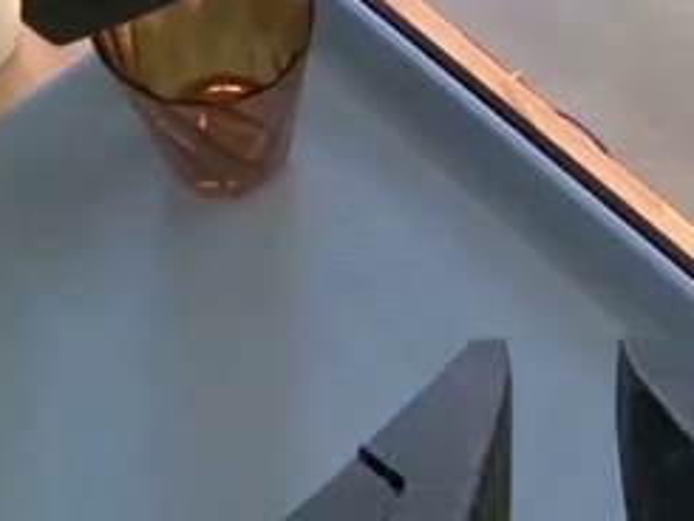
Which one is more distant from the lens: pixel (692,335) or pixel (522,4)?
pixel (522,4)

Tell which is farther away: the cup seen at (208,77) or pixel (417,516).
the cup seen at (208,77)

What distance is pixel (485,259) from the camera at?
0.46 metres

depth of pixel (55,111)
0.48 metres

